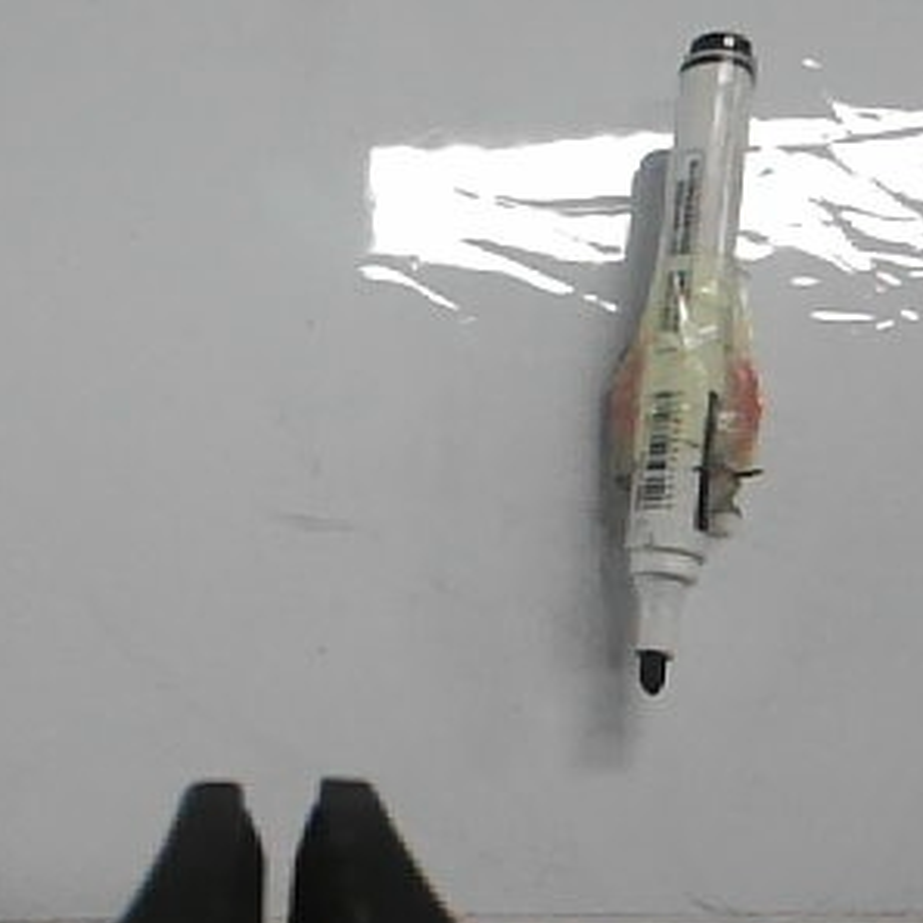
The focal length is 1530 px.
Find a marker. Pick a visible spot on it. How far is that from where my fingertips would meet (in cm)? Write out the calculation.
Where the fingertips would meet: pixel (276, 892), depth ≈ 11.6 cm
Marker: pixel (685, 368), depth ≈ 29.4 cm
Forward = object depth - fingertip depth = 29.4 - 11.6 = 17.8 cm
Right of the fingertips ≈ 7.8 cm
Down from the fingertips ≈ -5.0 cm
Total distance = √(forward² + right² + down²) = √(17.8² + 7.8² + (-5.0)²) = 20.1 cm
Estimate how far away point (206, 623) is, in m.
0.30
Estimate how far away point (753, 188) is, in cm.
33.6
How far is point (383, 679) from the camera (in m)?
0.30
